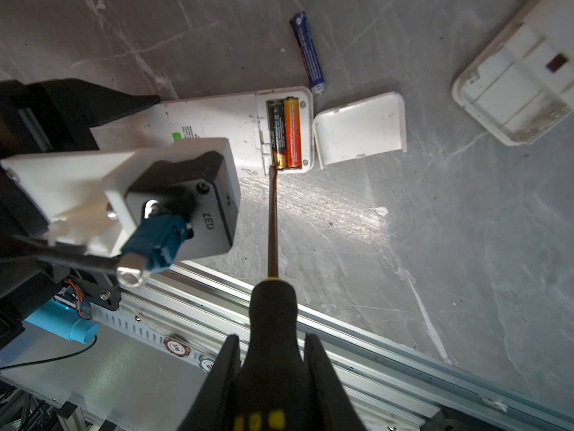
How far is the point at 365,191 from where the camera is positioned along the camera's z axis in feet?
0.62

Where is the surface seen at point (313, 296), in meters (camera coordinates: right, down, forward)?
(0.025, 0.076, 0.247)

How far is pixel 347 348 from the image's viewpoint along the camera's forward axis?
0.914 ft

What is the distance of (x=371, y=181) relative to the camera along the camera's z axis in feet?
0.60

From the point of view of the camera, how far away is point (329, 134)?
6.78 inches

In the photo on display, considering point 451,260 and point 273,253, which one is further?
point 451,260

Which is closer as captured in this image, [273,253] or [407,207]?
[273,253]

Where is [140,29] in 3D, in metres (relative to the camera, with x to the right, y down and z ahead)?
(-0.105, -0.125, 0.164)

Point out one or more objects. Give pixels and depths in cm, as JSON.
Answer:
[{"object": "white battery cover", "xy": [360, 126], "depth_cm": 16.6}, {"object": "black-and-gold battery", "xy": [275, 130], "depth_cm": 16.7}, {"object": "larger white plastic shell", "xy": [532, 74], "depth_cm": 13.2}, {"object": "bluish battery", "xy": [307, 56], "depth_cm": 15.0}, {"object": "screwdriver", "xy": [273, 223], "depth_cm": 14.0}]

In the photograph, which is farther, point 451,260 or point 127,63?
point 451,260

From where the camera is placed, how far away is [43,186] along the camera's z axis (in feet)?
0.31

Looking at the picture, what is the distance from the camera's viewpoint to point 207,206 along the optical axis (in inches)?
3.18

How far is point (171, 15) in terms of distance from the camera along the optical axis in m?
0.16

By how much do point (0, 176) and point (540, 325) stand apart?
361 millimetres

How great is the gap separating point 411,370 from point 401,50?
285 millimetres

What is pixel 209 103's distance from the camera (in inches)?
6.49

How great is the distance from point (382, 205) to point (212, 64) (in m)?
0.16

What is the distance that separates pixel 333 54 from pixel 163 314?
33.7 centimetres
